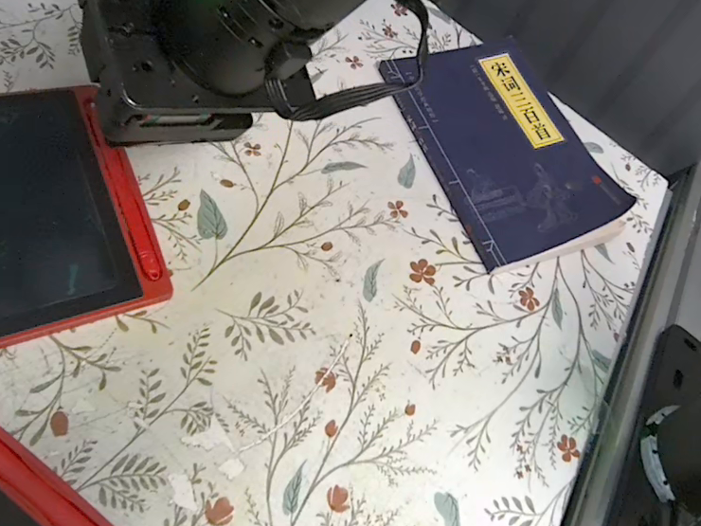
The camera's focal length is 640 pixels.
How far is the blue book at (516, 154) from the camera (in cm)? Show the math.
Real span ≈ 18.3 cm
Opposite edges: (457, 50), (570, 250)
Span in the image = √((570 - 457)² + (250 - 50)²) = 230 px
Distance = focal length · real span / span in the image = 640 · 18.3 / 230 = 50.9 cm
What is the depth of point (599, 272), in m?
0.47
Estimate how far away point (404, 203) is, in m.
0.44
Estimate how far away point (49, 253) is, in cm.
32.2
